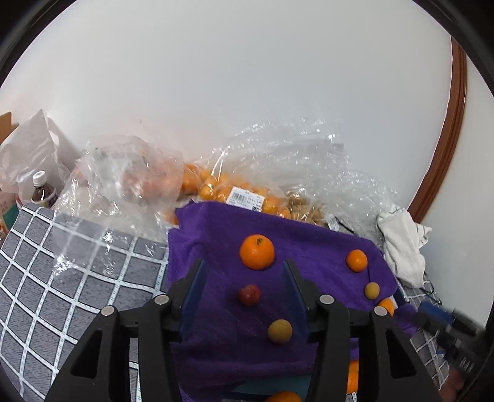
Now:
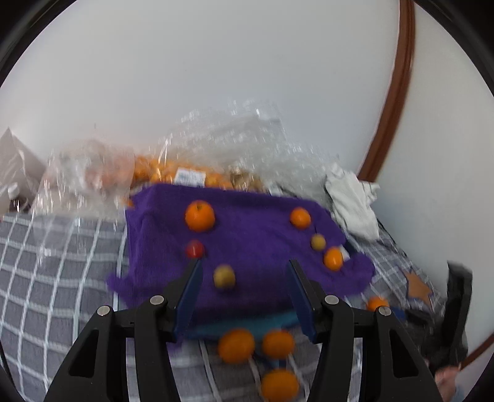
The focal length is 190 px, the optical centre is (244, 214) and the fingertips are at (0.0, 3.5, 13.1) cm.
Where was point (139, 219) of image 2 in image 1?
[185, 247]
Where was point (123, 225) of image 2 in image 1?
[164, 248]
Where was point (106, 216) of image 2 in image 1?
[144, 233]
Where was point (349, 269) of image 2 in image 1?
[396, 319]
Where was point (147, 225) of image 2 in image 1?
[195, 257]
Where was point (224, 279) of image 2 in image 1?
[281, 332]
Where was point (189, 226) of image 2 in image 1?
[243, 261]
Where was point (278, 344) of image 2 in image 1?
out of view
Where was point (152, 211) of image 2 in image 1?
[203, 240]
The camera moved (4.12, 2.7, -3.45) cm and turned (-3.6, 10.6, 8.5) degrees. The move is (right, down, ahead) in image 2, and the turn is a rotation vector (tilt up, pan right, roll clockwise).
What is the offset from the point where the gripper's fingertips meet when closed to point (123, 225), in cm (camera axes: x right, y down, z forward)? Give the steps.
In image 1: (164, 248)
Lens distortion: significant, but it mostly cancels in the depth
Corrected for the turn = (164, 248) rotated by (3.6, -10.6, -8.5) degrees = (126, 254)
Parallax in y = 254 - 225 = 29 px
Pixels from centre = 254 - 214 = 40 px
Depth = (focal length * move down - pixels from centre * move ahead) / parallax = (190 * 2.7 - 40 * (-3.45)) / 29 = (513 - (-138)) / 29 = 651 / 29 = 22.4 cm
Right of the camera: about -16.6 cm
Down from the camera: about 1.6 cm
From the fingertips = (right, down, depth) - fingertips = (-16.6, 1.6, 22.4) - (0.0, 3.5, 13.1) = (-16.6, -1.9, 9.3) cm
Is that point where the fingertips would close? no
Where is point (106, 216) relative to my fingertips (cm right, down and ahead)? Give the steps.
In image 1: (144, 233)
Lens distortion: too large to triangulate
Depth: about 22.0 cm
Right of the camera: about -19.6 cm
Down from the camera: about 0.3 cm
From the fingertips = (right, down, depth) - fingertips = (-19.6, 0.3, 22.0) - (0.0, 3.5, 13.1) = (-19.6, -3.2, 8.9) cm
Is that point where the fingertips would close? no
